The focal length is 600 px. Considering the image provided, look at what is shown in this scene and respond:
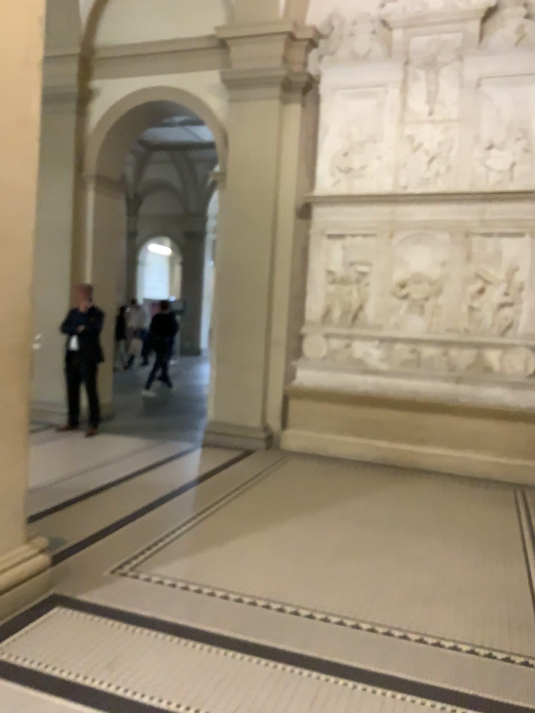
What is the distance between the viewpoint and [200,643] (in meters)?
2.80

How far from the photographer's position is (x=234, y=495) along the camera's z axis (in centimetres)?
498

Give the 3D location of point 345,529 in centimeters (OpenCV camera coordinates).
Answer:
(56, 126, 436)

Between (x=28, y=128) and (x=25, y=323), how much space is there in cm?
96

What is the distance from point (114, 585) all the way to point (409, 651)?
5.24 feet

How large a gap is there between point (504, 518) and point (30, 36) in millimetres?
4595

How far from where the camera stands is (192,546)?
394 cm

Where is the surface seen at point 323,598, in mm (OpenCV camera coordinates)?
(298, 1337, 3295)

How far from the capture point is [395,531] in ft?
14.3

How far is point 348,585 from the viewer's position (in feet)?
11.4

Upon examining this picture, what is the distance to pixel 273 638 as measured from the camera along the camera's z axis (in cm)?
288

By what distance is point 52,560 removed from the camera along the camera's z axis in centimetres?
347

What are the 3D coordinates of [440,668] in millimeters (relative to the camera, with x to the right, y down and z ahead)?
(770, 1410, 2705)

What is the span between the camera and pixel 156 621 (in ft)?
9.66

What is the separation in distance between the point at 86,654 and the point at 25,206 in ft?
6.93

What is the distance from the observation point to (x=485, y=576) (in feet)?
12.2
